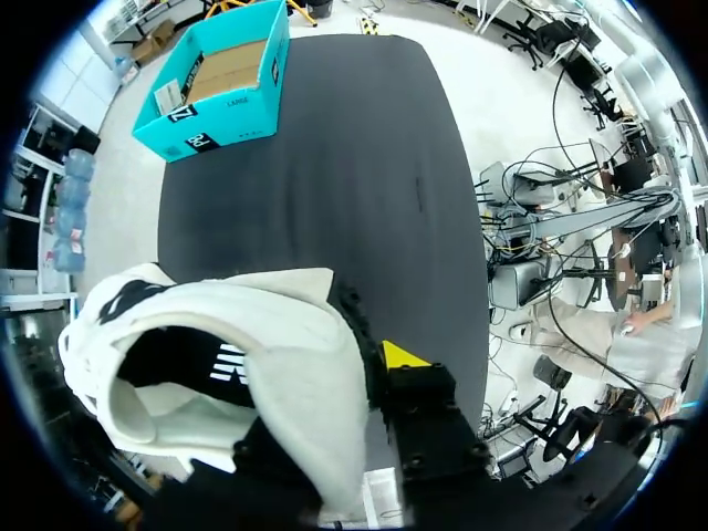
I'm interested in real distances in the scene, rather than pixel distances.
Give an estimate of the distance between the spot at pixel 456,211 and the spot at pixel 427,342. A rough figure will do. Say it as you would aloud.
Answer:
Two hundred seventy-one millimetres.
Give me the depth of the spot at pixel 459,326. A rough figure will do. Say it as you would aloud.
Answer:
Four hundred thirty-eight millimetres.
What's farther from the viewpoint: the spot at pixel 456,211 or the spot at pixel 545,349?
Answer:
The spot at pixel 545,349.
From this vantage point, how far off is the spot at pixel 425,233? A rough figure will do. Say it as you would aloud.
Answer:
Four hundred thirty-six millimetres.
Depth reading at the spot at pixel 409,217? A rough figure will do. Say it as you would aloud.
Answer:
Four hundred thirty-four millimetres.
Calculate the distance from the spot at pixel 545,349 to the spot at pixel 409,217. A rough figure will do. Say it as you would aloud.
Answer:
One thousand three hundred thirty-eight millimetres.
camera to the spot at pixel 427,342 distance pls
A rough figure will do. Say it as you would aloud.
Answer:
Four hundred twenty-seven millimetres.
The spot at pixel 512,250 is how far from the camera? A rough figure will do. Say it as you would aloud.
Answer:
One thousand seventy-four millimetres.
